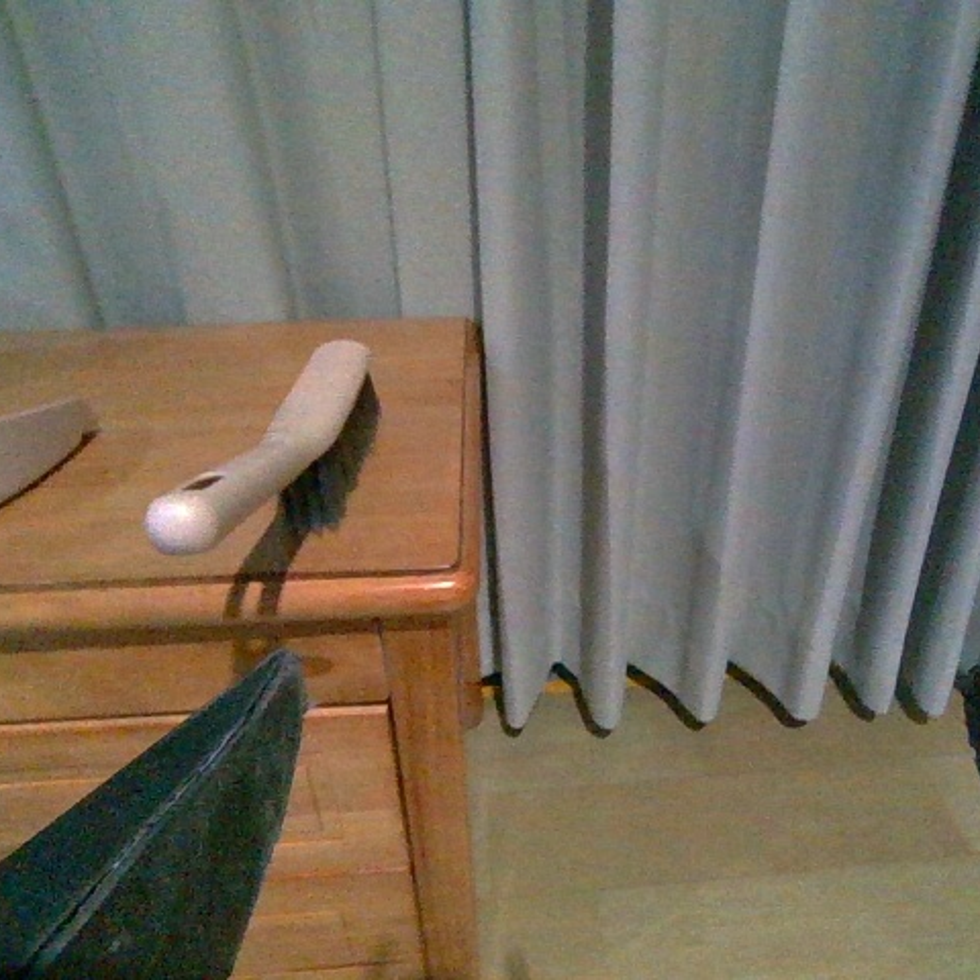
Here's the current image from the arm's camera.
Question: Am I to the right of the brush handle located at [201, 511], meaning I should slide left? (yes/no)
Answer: yes

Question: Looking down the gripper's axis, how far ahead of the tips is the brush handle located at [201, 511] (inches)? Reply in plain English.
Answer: 7 inches in the pointing direction.

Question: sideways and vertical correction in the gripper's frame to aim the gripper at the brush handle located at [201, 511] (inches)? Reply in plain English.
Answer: Shift 5 inches to the left and 3 inches down.

